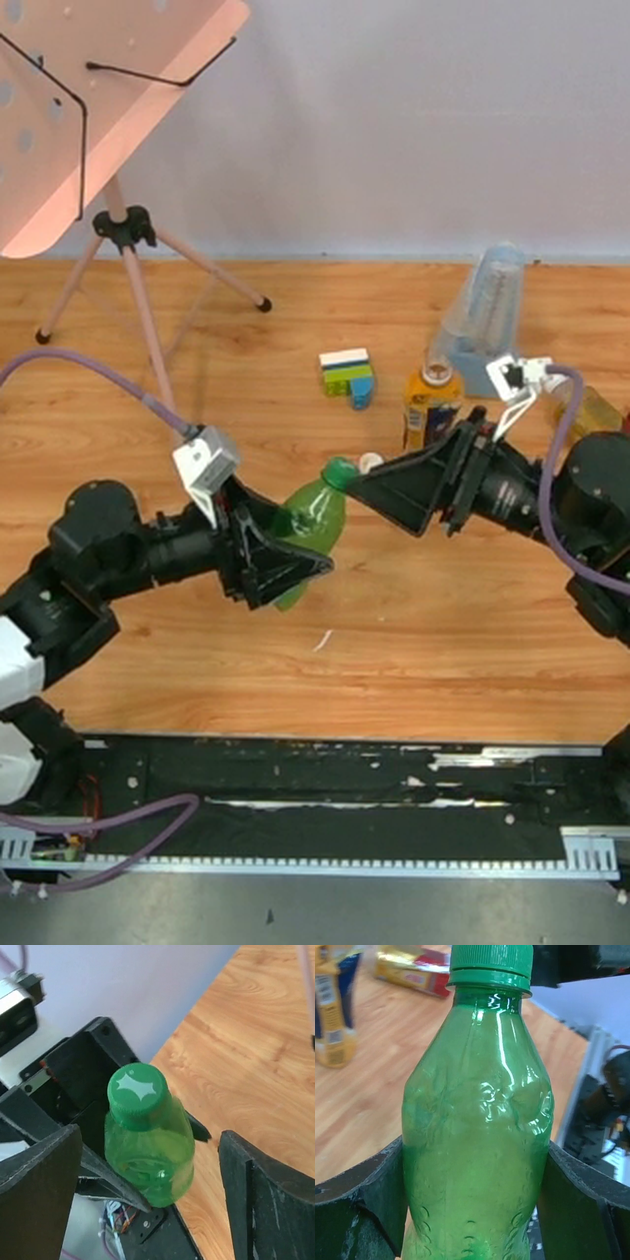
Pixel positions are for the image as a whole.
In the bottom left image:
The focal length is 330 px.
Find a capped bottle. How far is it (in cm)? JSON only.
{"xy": [151, 1142], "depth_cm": 17.7}
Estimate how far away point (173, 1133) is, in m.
0.181
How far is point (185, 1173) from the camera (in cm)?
21.1
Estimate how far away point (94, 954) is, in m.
0.684
